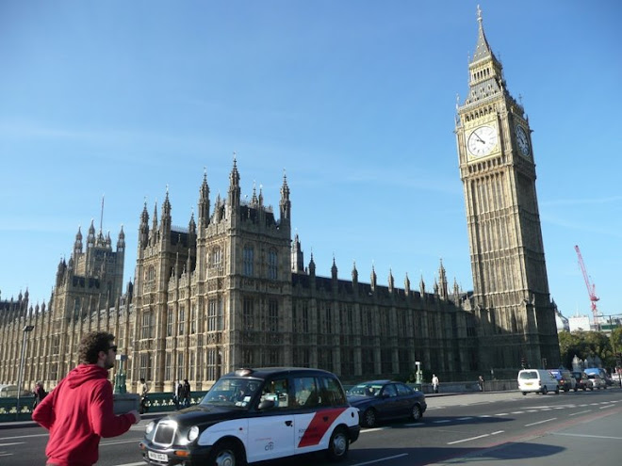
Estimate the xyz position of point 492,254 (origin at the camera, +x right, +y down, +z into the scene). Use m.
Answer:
(26.80, 3.20, 73.31)

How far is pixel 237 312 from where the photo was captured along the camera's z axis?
41625 mm

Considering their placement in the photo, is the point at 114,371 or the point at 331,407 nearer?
the point at 331,407

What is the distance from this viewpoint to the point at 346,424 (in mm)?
11914

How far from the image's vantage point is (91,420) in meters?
4.77

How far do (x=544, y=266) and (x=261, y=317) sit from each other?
50.8m

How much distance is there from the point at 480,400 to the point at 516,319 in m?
39.2

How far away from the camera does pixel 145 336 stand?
51.5 meters

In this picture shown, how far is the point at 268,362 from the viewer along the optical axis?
142ft

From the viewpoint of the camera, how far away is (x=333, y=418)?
11.6 m

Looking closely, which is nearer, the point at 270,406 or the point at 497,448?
the point at 270,406

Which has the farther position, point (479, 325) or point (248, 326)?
point (479, 325)

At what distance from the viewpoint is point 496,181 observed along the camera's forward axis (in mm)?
75188

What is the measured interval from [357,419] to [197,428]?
16.3 feet

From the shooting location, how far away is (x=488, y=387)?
51156 millimetres

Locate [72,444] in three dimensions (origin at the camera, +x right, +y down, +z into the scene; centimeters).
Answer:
(-230, 204, 477)

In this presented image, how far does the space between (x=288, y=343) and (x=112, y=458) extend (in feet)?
107

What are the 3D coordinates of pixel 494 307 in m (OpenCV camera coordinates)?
(26.34, 10.70, 71.31)

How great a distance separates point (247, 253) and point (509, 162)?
1846 inches

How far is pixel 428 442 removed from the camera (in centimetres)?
1430

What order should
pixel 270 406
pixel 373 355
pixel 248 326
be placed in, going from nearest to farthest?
1. pixel 270 406
2. pixel 248 326
3. pixel 373 355

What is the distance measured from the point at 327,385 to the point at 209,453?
3.75 metres

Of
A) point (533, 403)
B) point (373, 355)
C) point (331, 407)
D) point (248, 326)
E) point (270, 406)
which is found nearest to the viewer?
point (270, 406)
